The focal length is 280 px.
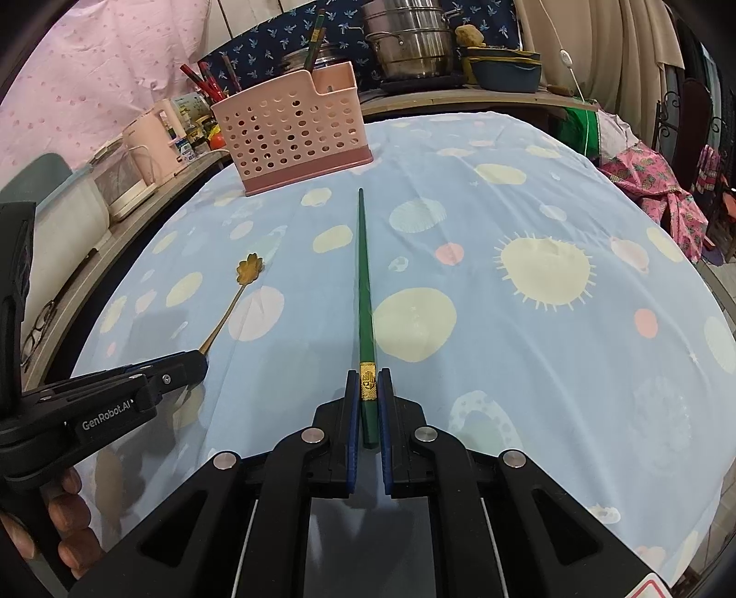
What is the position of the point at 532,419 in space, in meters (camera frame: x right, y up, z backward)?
(0.070, -0.048, -0.102)

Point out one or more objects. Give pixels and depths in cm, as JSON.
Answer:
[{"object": "holder", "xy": [295, 133], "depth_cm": 29.5}, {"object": "spoon", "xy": [230, 302], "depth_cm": 19.9}, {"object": "chopstick", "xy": [366, 285], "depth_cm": 16.9}]

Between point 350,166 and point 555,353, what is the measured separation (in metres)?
0.313

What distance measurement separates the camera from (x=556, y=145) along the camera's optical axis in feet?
0.961

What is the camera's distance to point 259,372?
0.493 ft

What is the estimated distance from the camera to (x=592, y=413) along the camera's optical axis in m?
0.093

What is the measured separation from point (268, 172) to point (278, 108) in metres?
0.090

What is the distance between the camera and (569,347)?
118 mm

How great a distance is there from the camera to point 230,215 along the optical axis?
0.317 m

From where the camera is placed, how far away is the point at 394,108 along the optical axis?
22.51 inches

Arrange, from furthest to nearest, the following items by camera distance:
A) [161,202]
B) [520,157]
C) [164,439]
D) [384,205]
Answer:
[161,202]
[520,157]
[384,205]
[164,439]

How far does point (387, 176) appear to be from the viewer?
0.276 metres

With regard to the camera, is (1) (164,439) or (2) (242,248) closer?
(1) (164,439)

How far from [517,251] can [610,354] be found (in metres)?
0.091

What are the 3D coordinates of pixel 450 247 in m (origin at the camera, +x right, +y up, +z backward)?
(0.054, 0.042, -0.183)

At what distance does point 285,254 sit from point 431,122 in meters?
0.411

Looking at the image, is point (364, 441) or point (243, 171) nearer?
point (364, 441)

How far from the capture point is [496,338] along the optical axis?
0.437ft
